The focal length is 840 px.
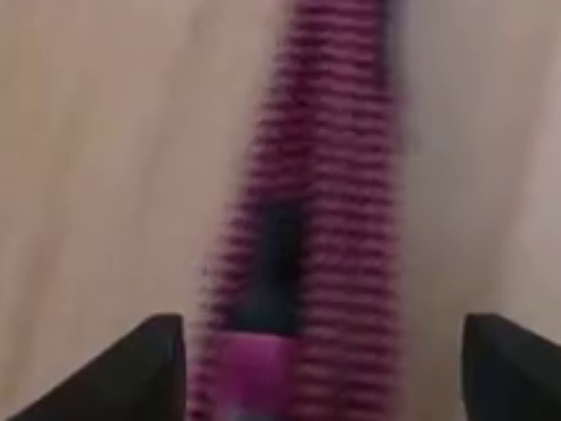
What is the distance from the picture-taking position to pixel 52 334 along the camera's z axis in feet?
0.43

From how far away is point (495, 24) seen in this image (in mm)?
126

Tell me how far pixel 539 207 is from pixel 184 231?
2.06 inches

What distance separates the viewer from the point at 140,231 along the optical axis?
0.13m

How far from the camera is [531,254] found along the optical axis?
0.12m

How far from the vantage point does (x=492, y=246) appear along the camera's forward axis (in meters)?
0.12

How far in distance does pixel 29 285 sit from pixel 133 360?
0.05 m

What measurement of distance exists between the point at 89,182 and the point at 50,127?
12 mm

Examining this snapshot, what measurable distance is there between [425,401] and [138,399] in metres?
0.05

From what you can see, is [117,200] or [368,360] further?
[117,200]

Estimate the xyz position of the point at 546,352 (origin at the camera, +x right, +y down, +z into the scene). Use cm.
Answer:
(2.9, 1.5, 9.2)

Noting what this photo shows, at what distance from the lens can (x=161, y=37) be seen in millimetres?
134

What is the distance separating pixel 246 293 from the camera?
108 millimetres

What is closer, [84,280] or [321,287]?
[321,287]

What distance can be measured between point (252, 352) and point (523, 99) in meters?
0.06

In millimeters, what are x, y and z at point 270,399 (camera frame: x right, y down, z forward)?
(-1, 24, 104)

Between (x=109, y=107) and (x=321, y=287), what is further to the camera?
(x=109, y=107)

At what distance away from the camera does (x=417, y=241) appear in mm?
123

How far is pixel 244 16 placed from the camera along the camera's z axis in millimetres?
132

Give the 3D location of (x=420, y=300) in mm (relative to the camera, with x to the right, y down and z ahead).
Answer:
(20, 13, 122)

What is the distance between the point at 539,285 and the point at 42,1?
9.1 centimetres
